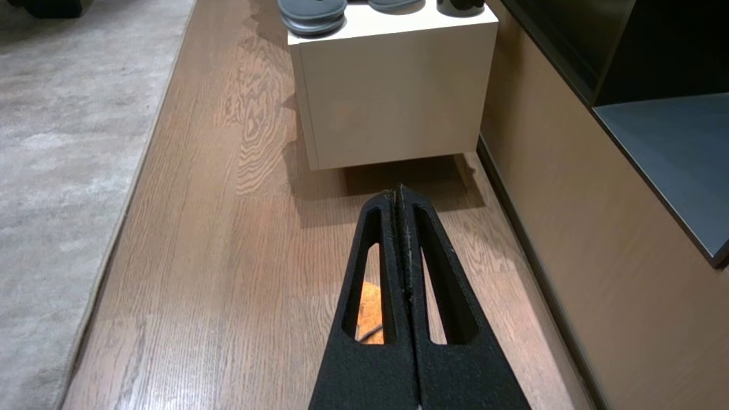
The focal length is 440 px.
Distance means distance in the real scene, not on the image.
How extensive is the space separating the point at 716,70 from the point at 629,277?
327 mm

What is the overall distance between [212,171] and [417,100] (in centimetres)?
59.0

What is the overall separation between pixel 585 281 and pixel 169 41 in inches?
65.86

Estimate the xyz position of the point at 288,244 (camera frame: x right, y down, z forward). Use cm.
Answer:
(-17.5, 8.6, 99.2)

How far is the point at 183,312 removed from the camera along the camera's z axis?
879 mm

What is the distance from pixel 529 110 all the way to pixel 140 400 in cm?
88.9

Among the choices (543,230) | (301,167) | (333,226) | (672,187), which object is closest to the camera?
(672,187)

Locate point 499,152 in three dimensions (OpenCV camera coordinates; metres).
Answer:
(0.305, -0.121, 1.027)

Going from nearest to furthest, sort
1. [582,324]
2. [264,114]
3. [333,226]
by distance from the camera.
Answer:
[582,324] → [333,226] → [264,114]

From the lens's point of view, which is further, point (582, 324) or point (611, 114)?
point (582, 324)

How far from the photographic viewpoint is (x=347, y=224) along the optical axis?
3.390ft

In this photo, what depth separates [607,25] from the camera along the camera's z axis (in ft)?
2.047

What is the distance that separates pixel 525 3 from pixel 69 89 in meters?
1.452

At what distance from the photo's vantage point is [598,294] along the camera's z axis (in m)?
0.689

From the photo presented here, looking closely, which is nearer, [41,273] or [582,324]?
[582,324]

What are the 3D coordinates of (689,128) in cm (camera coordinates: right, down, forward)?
(44.2, -10.4, 61.0)

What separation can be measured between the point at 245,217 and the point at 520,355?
2.200 ft

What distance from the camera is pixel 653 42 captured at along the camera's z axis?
1.970ft

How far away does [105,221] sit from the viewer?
3.456 ft

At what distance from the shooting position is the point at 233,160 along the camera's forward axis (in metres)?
1.203

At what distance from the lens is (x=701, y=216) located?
492 millimetres

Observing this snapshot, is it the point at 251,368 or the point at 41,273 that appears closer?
the point at 251,368

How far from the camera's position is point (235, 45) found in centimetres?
166.8
